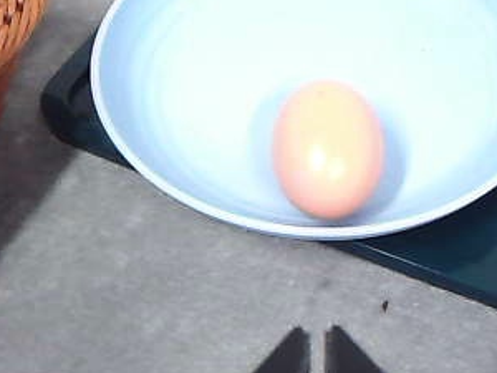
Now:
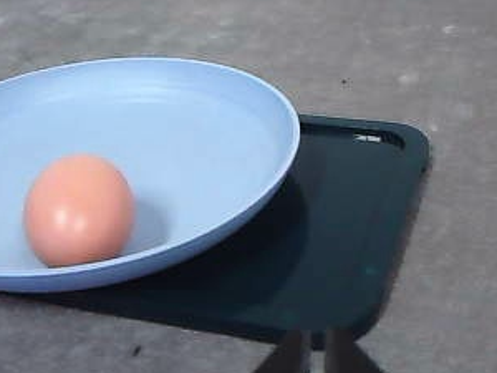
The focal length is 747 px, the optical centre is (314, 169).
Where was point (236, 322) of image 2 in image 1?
[491, 293]
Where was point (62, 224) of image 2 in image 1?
[316, 171]
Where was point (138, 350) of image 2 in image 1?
[386, 305]
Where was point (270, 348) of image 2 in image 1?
out of view
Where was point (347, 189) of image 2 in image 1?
out of view
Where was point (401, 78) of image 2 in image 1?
out of view
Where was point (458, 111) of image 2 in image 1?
out of view
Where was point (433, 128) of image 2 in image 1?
out of view
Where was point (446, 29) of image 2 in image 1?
out of view
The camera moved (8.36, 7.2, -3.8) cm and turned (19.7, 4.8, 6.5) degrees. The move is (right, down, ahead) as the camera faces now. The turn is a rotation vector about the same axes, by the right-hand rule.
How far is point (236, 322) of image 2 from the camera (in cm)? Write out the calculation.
Match in image 1: (491, 293)
Lens distortion: small
With the camera's turn undone = (491, 293) rotated by (-19.7, -4.8, -6.5) degrees = (473, 559)
Shift in x = 473 - 236 = 237 px
Pixels from centre = 473 - 314 = 159 px
Depth = (focal length × move right - pixels from centre × move ahead) / shift = (747 × 8.36 - 159 × (-3.8)) / 237 = (6244.92 - (-604.2)) / 237 = 6849.12 / 237 = 28.9 cm
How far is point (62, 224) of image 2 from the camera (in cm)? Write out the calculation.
Match in image 1: (316, 171)
Lens distortion: small
With the camera's turn undone = (316, 171) rotated by (-19.7, -4.8, -6.5) degrees = (267, 442)
Shift in y = 442 - 224 = 218 px
Pixels from centre = 442 - 169 = 273 px
Depth = (focal length × move down - pixels from centre × move ahead) / shift = (747 × 7.2 - 273 × (-3.8)) / 218 = (5378.4 - (-1037.4)) / 218 = 6415.8 / 218 = 29.4 cm
